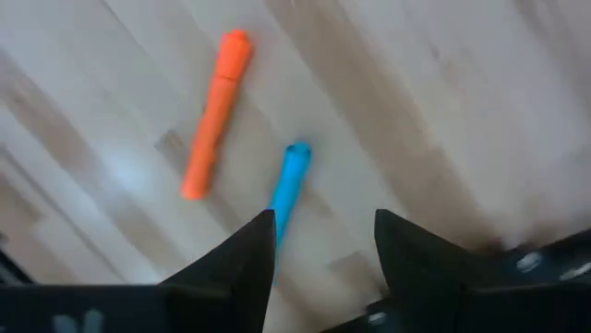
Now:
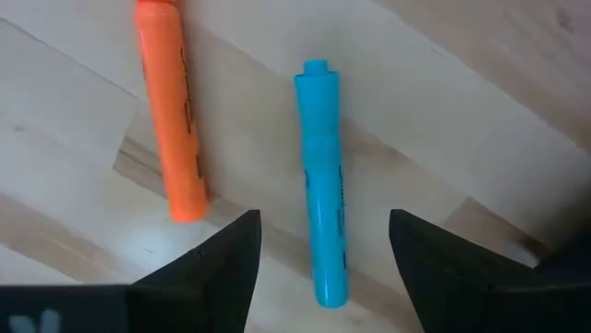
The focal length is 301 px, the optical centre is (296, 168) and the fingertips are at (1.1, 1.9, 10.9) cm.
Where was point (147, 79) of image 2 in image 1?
[204, 113]
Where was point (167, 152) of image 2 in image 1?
[197, 155]
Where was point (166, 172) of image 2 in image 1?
[191, 165]
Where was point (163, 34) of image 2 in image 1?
[224, 96]
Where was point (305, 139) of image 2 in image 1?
[278, 182]
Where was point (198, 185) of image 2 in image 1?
[206, 179]
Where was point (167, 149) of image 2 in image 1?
[197, 154]
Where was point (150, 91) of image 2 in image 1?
[203, 120]
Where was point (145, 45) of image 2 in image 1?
[211, 98]
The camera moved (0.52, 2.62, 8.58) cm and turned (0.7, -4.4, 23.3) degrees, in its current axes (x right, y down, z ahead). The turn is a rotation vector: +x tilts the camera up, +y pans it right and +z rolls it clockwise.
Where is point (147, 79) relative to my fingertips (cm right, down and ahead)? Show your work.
In image 1: (204, 113)
Lens distortion: small
Without the rotation = (204, 113) rotated by (-0.7, 4.4, -23.3) degrees = (215, 153)
Shift in y = 153 − 79 = 74 px
Pixels from centre = 153 − 168 = -15 px
Depth = (focal length × move down − pixels from centre × move ahead) / shift = (301 × 2.62 − (-15) × 8.58) / 74 = (788.62 − (-128.7)) / 74 = 917.32 / 74 = 12.4 cm
Right of the camera = (x − centre x) × depth / focal length = (147 − 296) × 12.4 / 301 = -6.1 cm
Down from the camera = (y − centre y) × depth / focal length = (79 − 168) × 12.4 / 301 = -3.7 cm
From the fingertips = (right, down, depth) − fingertips = (-6.1, -3.7, 12.4) − (1.1, 1.9, 10.9) = (-7.2, -5.6, 1.5) cm
Between the fingers? no
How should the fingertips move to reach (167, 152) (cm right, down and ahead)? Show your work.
In image 1: (197, 155)
Lens distortion: small
Without the rotation = (197, 155) rotated by (-0.7, 4.4, -23.3) degrees = (225, 194)
Shift in x = 225 − 167 = 58 px
Pixels from centre = 225 − 296 = -71 px
Depth = (focal length × move right − pixels from centre × move ahead) / shift = (301 × 0.52 − (-71) × 8.58) / 58 = (156.52 − (-609.18)) / 58 = 765.7 / 58 = 13.2 cm
Right of the camera = (x − centre x) × depth / focal length = (167 − 296) × 13.2 / 301 = -5.7 cm
Down from the camera = (y − centre y) × depth / focal length = (152 − 168) × 13.2 / 301 = -0.7 cm
From the fingertips = (right, down, depth) − fingertips = (-5.7, -0.7, 13.2) − (1.1, 1.9, 10.9) = (-6.8, -2.6, 2.3) cm
Between the fingers? no
